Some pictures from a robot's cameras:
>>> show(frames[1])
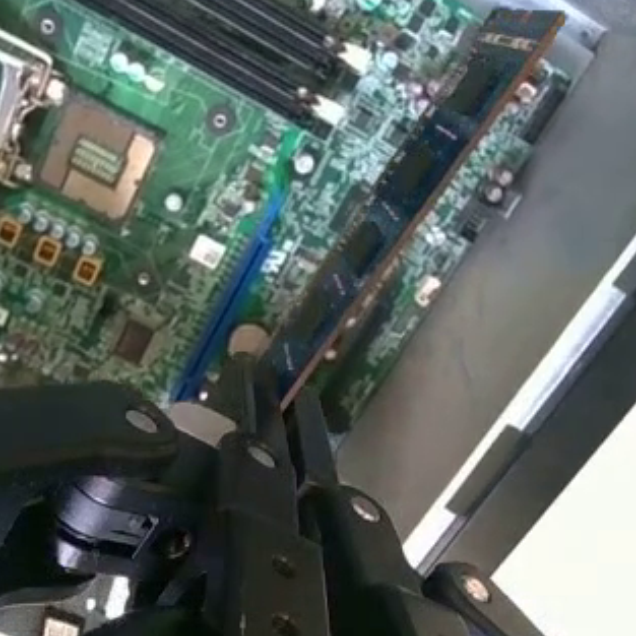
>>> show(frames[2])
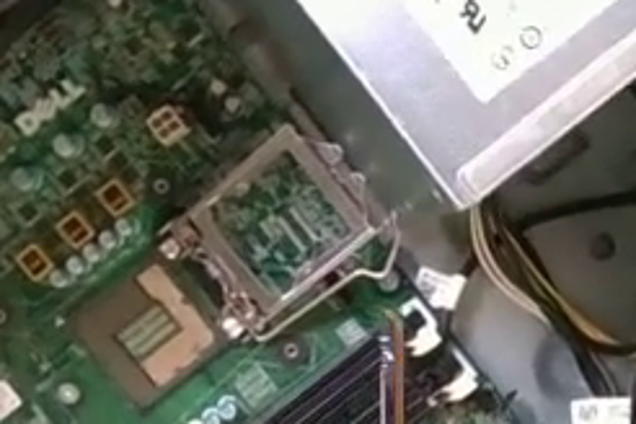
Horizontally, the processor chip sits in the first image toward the left.
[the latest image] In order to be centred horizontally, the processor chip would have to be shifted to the right.
